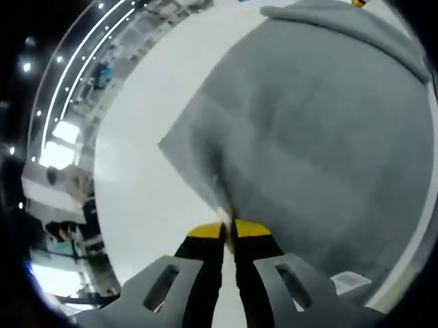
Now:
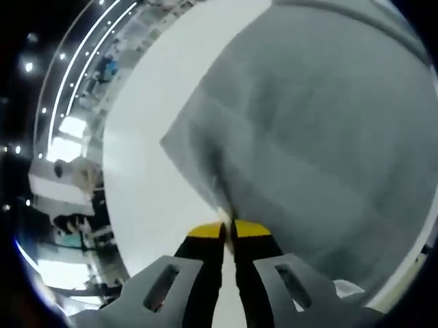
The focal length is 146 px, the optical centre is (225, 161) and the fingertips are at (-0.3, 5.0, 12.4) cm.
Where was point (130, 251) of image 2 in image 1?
[120, 260]
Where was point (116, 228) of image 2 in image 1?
[107, 237]
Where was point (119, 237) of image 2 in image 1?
[110, 246]
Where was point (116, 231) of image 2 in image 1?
[106, 241]
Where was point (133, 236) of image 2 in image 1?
[124, 244]
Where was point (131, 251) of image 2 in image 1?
[121, 259]
